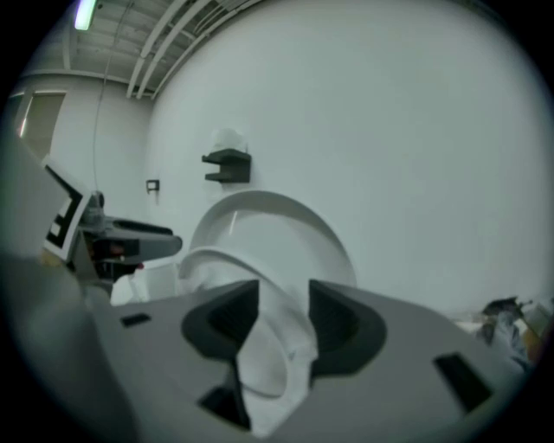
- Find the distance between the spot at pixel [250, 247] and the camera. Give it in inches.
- 9.2 in
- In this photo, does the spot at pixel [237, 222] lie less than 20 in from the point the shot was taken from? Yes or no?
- yes
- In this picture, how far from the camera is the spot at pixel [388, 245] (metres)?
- 0.274 m
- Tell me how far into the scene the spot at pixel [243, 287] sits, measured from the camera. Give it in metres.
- 0.082 m
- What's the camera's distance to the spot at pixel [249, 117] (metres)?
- 0.411 m
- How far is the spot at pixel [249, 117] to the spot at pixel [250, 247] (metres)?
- 0.473 m
